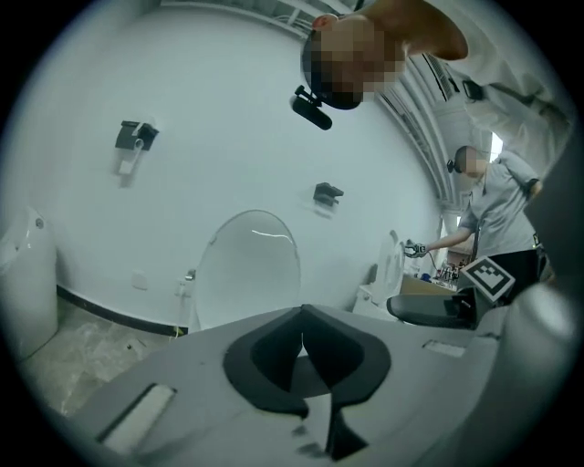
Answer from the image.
Estimate how far from the lens the spot at (x=184, y=202) is. Answer in centimeters.
54.1
Estimate how far from the lens the spot at (x=312, y=129) is. Answer in centimeters.
78.2
Estimate how far from the lens the spot at (x=402, y=194) is. Answer in centimeters.
141.8
Estimate how far from the lens the spot at (x=341, y=118) is. Answer in centimeters.
87.7
Estimate how far from the lens the spot at (x=276, y=228) is. Answer in centimeters.
47.6
Estimate how far from the lens the spot at (x=207, y=306) is. Answer in centimeters.
33.8
Tell me if the spot at (x=318, y=141) is beyond 200 cm from the camera.
no
